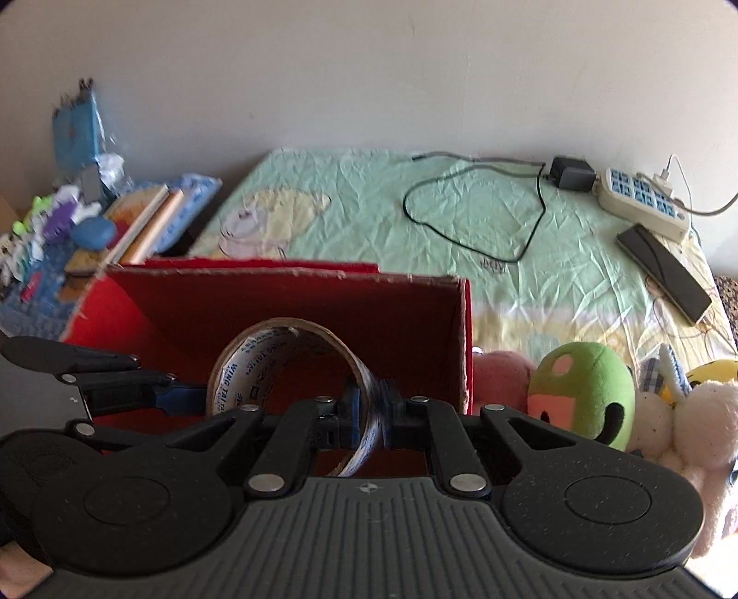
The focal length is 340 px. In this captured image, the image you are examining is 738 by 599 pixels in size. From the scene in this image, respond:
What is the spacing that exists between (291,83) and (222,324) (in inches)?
16.66

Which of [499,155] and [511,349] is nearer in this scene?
[511,349]

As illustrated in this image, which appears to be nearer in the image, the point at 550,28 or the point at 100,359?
the point at 100,359

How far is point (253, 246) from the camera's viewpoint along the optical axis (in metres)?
0.412

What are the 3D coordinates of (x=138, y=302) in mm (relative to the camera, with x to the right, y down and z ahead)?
(-217, 5, 268)

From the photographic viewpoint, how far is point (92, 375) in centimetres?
11.6

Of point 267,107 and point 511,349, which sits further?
point 267,107

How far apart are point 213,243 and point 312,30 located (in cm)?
35.0

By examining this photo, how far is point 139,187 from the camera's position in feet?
1.852

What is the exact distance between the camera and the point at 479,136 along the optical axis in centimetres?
47.9

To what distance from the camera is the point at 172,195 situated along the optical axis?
52.1 centimetres

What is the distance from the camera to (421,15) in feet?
1.148

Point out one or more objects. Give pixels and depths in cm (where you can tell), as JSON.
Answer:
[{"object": "open red cardboard box", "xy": [392, 314], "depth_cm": 22.2}, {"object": "power strip", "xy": [641, 197], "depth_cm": 37.6}, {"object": "pale green sheet", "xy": [369, 207], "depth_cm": 44.0}, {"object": "black cable", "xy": [475, 216]}, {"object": "adapter", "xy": [572, 173], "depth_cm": 41.6}]

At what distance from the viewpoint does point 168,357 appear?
12.48 inches

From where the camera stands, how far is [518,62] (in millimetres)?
367

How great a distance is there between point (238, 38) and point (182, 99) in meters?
0.184

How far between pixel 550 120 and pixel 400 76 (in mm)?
239

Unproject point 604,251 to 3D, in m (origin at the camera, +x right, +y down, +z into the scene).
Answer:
(0.298, -0.059, 0.362)
